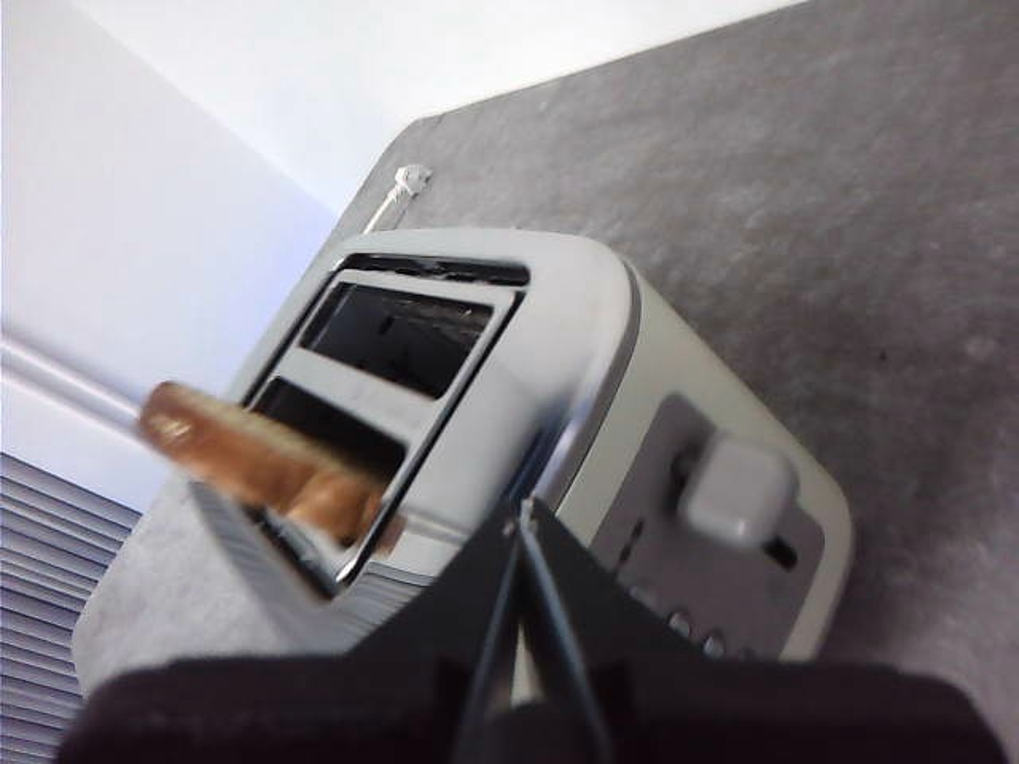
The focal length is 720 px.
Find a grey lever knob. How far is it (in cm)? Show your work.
Pixel: (741, 486)
Edge pixels: (717, 538), (763, 446)
Apparent size = √((763 - 717)² + (538 - 446)²) = 103 px
True size ≈ 2.8 cm
Distance from the camera = focal length · true size / apparent size = 720 · 2.8 / 103 = 19.6 cm
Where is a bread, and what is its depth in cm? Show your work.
Pixel: (257, 460)
Edge pixels: (241, 501), (276, 422)
Apparent size = √((276 - 241)² + (501 - 422)²) = 86 px
True size ≈ 2.9 cm
Distance from the camera = focal length · true size / apparent size = 720 · 2.9 / 86 = 24.3 cm
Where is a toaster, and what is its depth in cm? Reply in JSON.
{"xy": [500, 366], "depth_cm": 21.3}
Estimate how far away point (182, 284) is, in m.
1.335
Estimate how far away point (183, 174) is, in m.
1.310
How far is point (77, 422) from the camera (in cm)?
127.5
